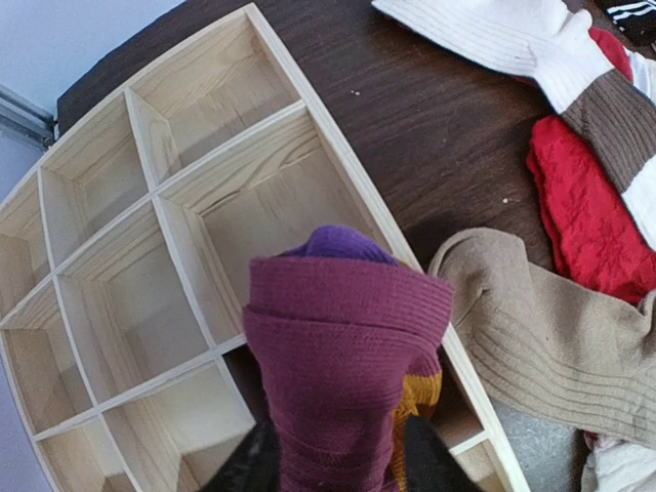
the wooden tray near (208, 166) lateral position vs fingertips: 0.066m left
the wooden tray approach depth from the jaw tips: 0.097m
